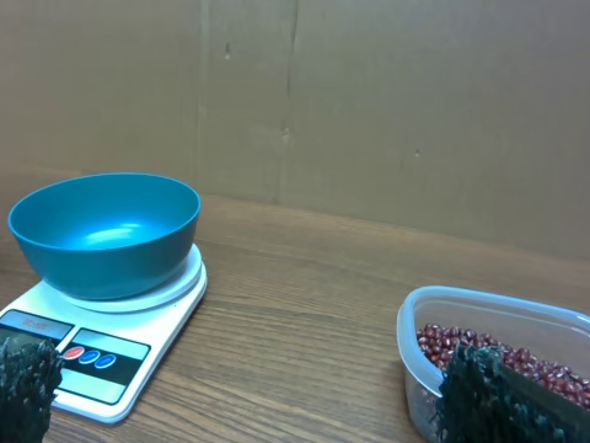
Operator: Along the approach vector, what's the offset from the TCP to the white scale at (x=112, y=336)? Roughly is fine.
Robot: I'd say 19 cm.
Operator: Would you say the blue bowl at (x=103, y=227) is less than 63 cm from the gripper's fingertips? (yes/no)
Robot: yes
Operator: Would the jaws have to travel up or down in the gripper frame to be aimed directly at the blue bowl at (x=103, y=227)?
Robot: It's down in the gripper's frame.
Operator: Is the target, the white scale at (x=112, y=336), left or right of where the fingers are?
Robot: Left.
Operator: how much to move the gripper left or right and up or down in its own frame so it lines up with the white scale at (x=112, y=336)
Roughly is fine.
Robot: Move 12 cm left and 15 cm down.
